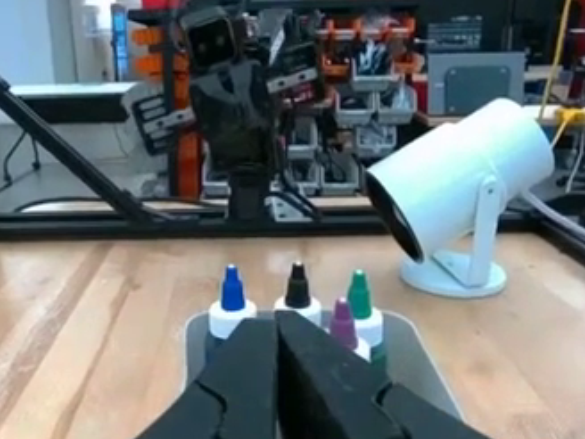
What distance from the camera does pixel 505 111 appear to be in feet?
1.87

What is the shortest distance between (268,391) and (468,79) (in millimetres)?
2366

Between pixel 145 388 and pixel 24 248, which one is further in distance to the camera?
pixel 24 248

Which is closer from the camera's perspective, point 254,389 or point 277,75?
point 254,389

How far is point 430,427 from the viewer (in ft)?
0.21

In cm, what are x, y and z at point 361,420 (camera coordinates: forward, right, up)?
(6.7, 0.8, -2.3)

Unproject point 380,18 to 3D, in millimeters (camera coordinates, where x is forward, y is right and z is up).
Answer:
(2231, 318, 746)

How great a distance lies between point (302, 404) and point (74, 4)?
16.230 ft

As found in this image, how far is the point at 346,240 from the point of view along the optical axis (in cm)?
74.3

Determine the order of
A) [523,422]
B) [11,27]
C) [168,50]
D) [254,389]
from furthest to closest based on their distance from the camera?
[11,27], [168,50], [523,422], [254,389]

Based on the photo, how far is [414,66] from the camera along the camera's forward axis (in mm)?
2334

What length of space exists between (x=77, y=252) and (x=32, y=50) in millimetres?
4360

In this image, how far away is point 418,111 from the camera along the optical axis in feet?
7.64

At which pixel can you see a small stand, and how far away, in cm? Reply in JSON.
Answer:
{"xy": [453, 275], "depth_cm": 60.4}

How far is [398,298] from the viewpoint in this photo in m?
0.58

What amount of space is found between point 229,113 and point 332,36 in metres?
1.83

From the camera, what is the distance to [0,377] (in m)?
0.43

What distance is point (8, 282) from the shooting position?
23.74 inches
